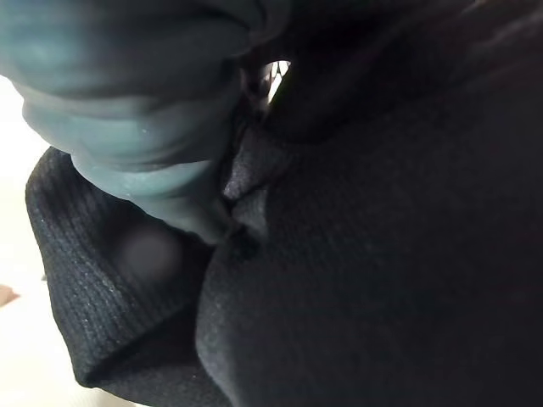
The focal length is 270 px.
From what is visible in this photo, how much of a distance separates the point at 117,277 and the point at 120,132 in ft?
0.116

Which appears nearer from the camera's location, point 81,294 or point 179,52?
point 179,52

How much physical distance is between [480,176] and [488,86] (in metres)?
0.022

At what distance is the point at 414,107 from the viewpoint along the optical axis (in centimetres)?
6.0

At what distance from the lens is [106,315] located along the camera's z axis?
67 millimetres

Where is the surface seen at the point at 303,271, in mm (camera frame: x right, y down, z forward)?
(9, 12, 59)

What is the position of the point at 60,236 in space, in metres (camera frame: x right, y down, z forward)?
(-0.052, 0.005, 0.069)

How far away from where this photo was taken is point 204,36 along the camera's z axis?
0.046 metres

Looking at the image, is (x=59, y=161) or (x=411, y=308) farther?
(x=59, y=161)

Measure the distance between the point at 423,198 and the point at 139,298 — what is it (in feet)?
0.224

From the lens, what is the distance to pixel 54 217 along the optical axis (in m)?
0.069

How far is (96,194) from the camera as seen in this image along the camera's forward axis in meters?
0.068

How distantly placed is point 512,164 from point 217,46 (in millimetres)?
58

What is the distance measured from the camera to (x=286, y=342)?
0.056m

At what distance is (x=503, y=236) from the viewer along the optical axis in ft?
0.149

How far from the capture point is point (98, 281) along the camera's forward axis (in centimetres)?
6.7

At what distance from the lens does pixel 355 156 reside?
61 mm

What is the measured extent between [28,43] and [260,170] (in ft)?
0.149

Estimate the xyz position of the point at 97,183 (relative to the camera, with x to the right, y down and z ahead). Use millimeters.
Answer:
(-37, -8, 61)
